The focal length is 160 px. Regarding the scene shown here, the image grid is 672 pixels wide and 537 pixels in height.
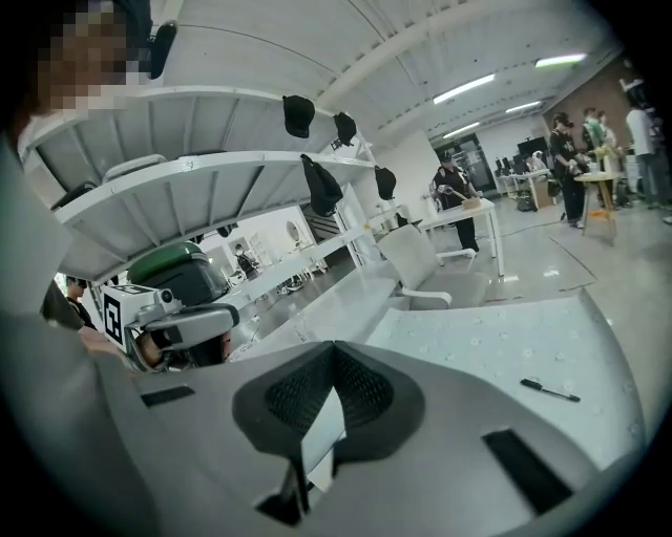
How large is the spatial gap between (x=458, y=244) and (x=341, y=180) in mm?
2501

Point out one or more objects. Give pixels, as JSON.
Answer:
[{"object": "white page", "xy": [323, 433]}]

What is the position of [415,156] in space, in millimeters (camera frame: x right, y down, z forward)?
(2185, -3023, 3658)

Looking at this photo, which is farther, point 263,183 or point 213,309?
point 263,183

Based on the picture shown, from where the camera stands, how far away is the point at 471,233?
6.148ft

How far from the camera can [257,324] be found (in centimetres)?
248.4

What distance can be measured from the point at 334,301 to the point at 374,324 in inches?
14.90

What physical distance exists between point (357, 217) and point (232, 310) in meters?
1.62

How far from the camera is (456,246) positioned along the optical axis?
95.26 inches

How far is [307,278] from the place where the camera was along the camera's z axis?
4012mm

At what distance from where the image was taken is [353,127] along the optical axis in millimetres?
856

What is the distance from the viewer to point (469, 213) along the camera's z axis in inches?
47.98

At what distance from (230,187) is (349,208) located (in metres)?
1.19

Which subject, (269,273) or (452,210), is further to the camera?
(452,210)

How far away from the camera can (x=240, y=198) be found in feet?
2.45

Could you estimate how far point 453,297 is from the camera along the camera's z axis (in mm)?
813

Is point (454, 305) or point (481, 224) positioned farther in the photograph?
point (481, 224)

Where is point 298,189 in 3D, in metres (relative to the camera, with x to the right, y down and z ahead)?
(-0.272, -0.538, 1.048)
